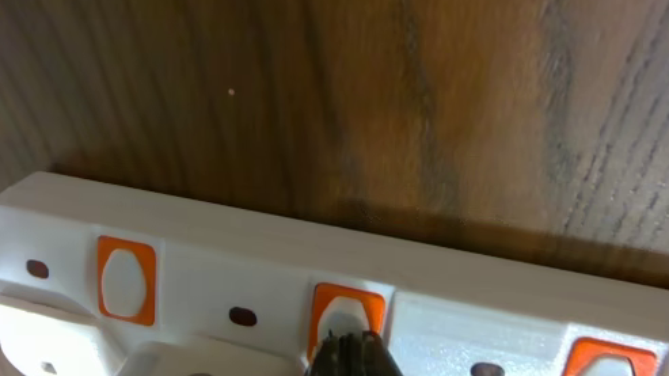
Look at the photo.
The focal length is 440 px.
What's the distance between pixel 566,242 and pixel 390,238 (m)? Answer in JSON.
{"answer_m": 0.040}

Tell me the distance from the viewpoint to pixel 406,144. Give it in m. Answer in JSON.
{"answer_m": 0.096}

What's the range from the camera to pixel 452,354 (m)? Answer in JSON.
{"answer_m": 0.093}

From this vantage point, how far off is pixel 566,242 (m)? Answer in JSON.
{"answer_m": 0.098}

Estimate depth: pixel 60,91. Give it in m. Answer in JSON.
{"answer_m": 0.113}

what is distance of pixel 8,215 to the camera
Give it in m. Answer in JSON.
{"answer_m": 0.107}

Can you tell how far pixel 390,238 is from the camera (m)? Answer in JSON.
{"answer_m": 0.106}

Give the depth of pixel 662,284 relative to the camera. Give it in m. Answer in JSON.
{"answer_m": 0.098}

